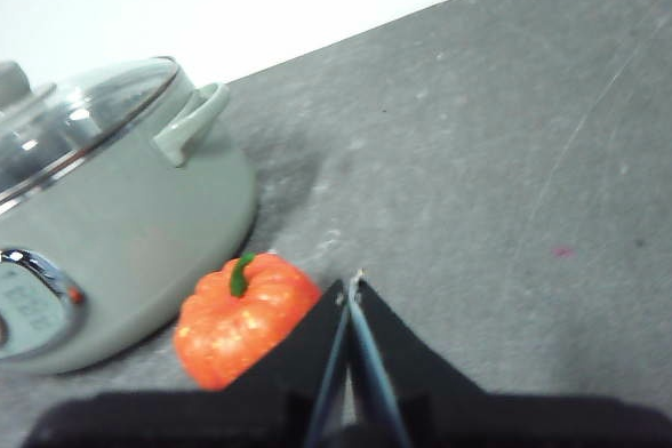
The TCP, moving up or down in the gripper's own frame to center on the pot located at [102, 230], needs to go 2.4 inches down.
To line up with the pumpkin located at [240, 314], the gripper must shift left.
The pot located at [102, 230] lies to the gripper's left.
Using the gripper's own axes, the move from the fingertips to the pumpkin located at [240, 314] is 2.2 inches left, 3.3 inches down and 4.3 inches forward.
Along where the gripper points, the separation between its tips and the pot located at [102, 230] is 6.6 inches.
